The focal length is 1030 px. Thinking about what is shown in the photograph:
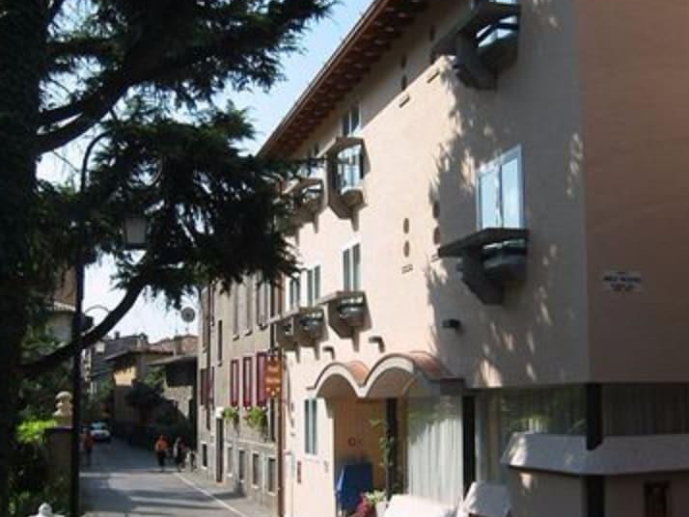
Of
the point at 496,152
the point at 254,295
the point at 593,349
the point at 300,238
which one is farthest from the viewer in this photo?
the point at 254,295

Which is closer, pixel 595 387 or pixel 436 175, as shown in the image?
pixel 595 387

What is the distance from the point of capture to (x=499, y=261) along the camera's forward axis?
13938 millimetres

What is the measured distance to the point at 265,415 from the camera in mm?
31643

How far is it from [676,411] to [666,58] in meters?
4.53

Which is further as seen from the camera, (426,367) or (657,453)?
(426,367)

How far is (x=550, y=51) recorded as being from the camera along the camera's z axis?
1345cm

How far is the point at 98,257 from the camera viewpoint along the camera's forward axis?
16.1 metres

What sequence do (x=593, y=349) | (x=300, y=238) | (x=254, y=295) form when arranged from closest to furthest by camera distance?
(x=593, y=349)
(x=300, y=238)
(x=254, y=295)

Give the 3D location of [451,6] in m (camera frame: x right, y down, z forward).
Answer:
(1.72, -4.07, 16.76)

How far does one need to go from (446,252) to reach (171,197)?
4.54 m

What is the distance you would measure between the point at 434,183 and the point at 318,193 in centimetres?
848

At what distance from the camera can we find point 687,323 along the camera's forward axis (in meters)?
12.8

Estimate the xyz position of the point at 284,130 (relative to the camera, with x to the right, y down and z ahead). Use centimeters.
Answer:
(-154, -327, 2658)

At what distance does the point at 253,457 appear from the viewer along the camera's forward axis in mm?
34343

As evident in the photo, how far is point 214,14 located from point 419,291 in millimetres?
5988

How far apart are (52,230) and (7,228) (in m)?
1.65

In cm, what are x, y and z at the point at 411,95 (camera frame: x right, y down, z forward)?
(122, -298, 1888)

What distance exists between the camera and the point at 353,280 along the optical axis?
75.0 feet

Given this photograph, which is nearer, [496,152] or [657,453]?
[657,453]

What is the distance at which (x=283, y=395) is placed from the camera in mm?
29152

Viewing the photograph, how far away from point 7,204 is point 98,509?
19186mm

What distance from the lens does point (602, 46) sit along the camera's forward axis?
12932mm
